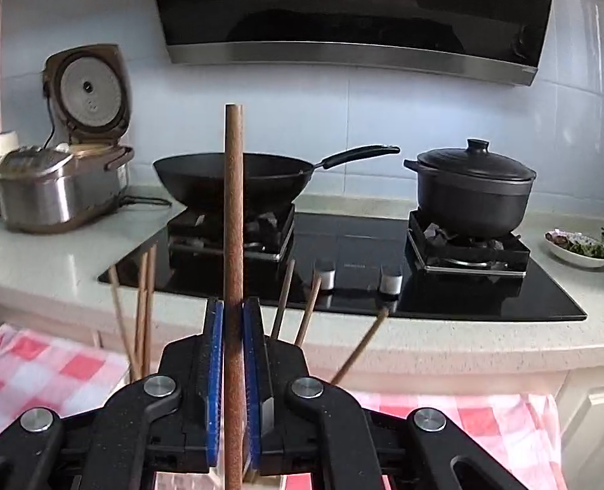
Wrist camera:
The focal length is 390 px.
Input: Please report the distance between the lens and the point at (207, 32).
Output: The depth is 78.2 cm.
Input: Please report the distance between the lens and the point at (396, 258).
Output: The depth is 72.4 cm.
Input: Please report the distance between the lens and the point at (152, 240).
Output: The depth is 73.0 cm.
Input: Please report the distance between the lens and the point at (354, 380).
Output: The depth is 50.3 cm.
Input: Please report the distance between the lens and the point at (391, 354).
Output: The depth is 46.6 cm.
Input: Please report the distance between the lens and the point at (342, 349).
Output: The depth is 46.9 cm.
